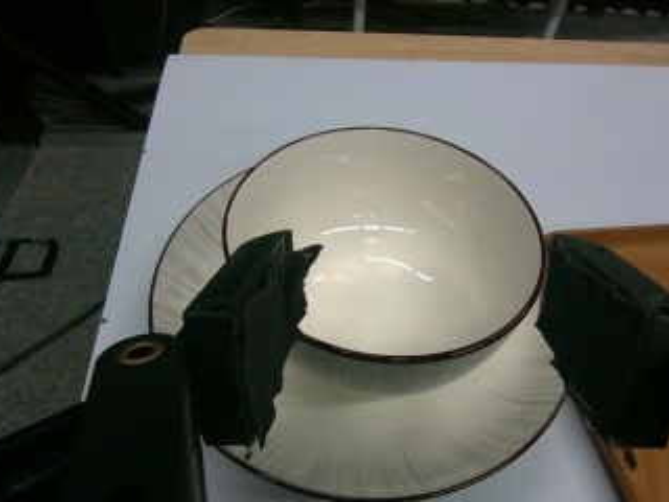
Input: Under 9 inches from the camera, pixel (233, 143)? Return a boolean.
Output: False
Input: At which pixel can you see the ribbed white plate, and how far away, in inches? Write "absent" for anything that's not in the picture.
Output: (187, 279), 8.2 inches
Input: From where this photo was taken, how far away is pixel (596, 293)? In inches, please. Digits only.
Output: 3.1
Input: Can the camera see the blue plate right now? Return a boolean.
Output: False
